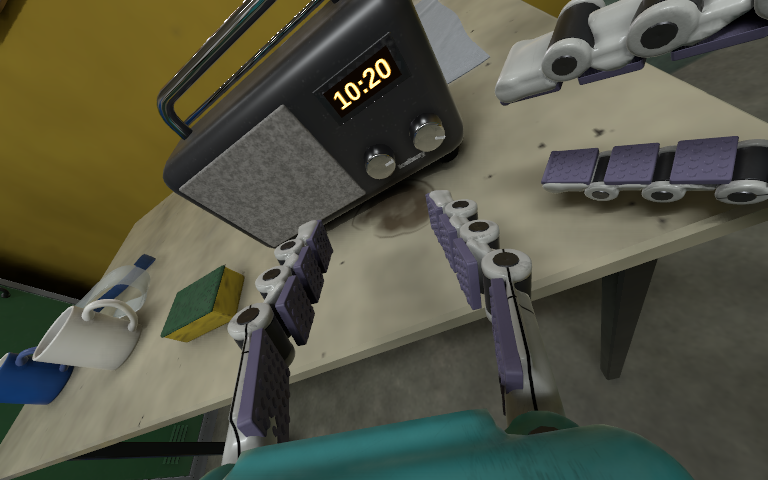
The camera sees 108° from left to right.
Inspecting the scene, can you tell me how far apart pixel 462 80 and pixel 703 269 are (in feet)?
2.71

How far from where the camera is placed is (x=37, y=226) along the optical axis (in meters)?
1.06

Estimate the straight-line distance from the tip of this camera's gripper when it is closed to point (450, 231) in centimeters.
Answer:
4.6

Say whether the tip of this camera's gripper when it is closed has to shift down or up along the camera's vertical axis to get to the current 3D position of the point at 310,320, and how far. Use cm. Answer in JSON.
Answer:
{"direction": "down", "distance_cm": 3.5}

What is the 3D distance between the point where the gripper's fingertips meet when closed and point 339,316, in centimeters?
13.6

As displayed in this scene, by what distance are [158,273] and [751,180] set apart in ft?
2.57

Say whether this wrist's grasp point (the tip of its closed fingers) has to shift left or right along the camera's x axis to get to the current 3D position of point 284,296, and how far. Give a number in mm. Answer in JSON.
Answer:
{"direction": "left", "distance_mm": 33}

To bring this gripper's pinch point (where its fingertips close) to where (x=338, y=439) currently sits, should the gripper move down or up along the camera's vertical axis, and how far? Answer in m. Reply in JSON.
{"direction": "down", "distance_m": 0.034}

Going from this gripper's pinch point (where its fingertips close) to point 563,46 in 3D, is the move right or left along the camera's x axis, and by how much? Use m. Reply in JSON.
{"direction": "right", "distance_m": 0.063}

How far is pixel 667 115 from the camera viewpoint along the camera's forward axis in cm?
19.1

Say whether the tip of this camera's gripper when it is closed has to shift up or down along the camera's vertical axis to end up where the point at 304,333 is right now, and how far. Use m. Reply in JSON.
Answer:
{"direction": "down", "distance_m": 0.038}

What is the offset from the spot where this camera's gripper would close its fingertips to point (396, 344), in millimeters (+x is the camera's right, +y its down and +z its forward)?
(13, 87, 81)

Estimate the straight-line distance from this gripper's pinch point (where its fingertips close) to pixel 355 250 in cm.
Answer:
14.6

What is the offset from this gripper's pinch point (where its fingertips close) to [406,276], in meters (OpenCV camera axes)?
(0.022, 0.032, 0.091)

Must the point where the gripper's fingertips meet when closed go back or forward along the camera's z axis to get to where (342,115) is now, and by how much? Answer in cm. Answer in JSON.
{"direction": "forward", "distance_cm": 7.0}

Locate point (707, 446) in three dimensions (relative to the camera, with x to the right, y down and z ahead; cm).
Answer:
(64.9, 41.4, 56.5)

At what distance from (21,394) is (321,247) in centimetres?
75.8

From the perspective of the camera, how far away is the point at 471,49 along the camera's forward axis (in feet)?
1.20

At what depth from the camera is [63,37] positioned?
0.67m

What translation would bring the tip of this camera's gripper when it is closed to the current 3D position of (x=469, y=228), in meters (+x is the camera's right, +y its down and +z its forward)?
(0.037, -0.003, -0.039)
